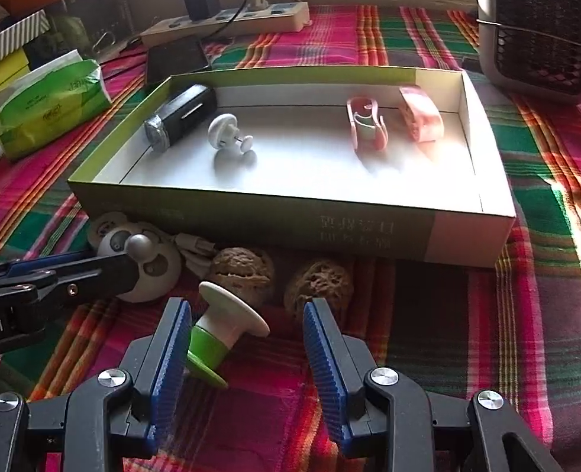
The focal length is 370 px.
[request] In this picture, how far from the camera is the spot at pixel x=436, y=165? Reply in plain English.
[reply] The distance between the lens and the spot at pixel x=436, y=165 is 21.4 centimeters.
[request] How much further from the lens than the spot at pixel x=351, y=393 is the spot at pixel x=408, y=285? Reply in plain English.
[reply] In this image, the spot at pixel x=408, y=285 is behind the spot at pixel x=351, y=393 by roughly 8.5 centimeters.
[request] Guess how far the spot at pixel x=479, y=348 is from the lens. Reply in plain English.
[reply] In camera coordinates, the spot at pixel x=479, y=348 has a depth of 13.7 centimeters.
[request] From this vantage point, how far off is the spot at pixel x=240, y=402? Reply in plain English.
[reply] Measured from the camera, the spot at pixel x=240, y=402 is 13.6 centimeters away.
[request] For this image, is the camera closer to the spot at pixel x=517, y=106 or not, when compared with the spot at pixel x=29, y=145? Write 1 for yes and 0 for no.
[reply] 1
[request] Based on this photo, what's the distance between the spot at pixel x=29, y=145 and the spot at pixel x=408, y=285? Reply in plain English.
[reply] The Euclidean distance from the spot at pixel x=29, y=145 to the spot at pixel x=408, y=285 measures 36.8 centimeters.
